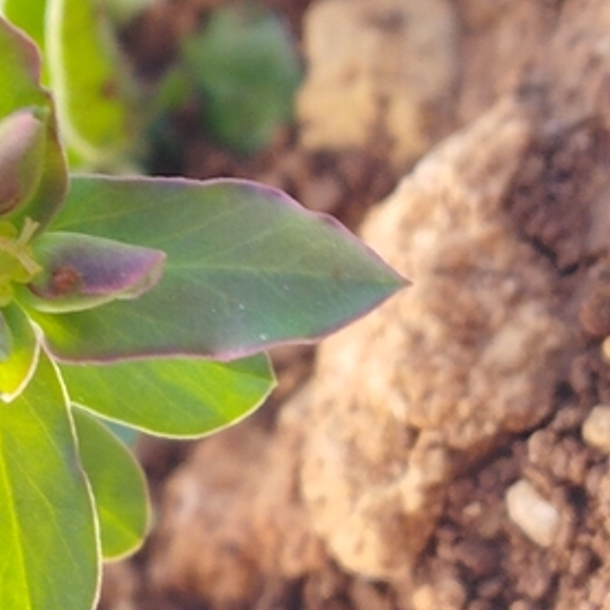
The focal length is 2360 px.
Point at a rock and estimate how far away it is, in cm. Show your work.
Position in the image: (433, 352)
Edge pixels: (356, 573), (518, 104)
Apparent size = √((518 - 356)² + (573 - 104)²) = 496 px
True size ≈ 5.2 cm
Depth = focal length · true size / apparent size = 2360 · 5.2 / 496 = 24.7 cm
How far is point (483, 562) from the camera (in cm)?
24.2
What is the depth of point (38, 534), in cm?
21.8
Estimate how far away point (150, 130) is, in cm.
30.7
